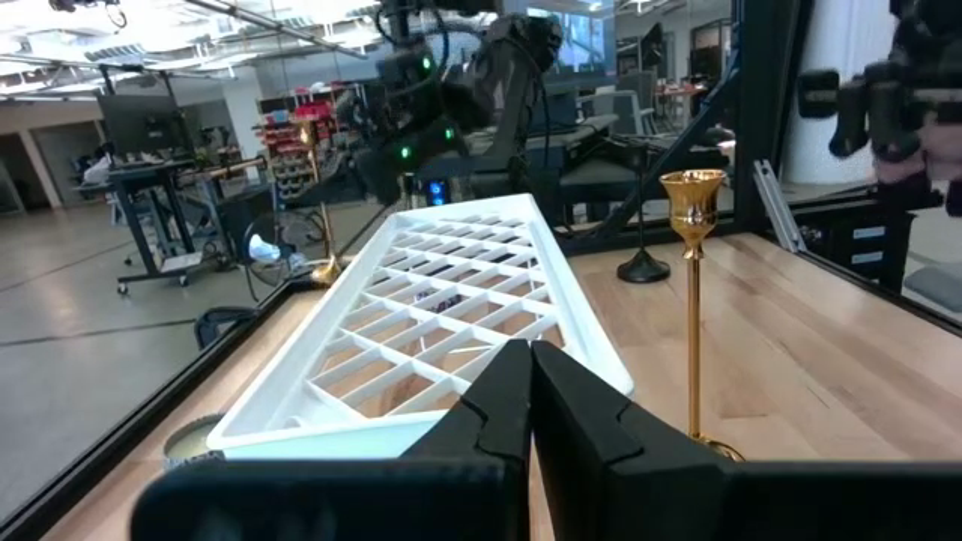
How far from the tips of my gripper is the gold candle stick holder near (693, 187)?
Distance is 7.0 inches.
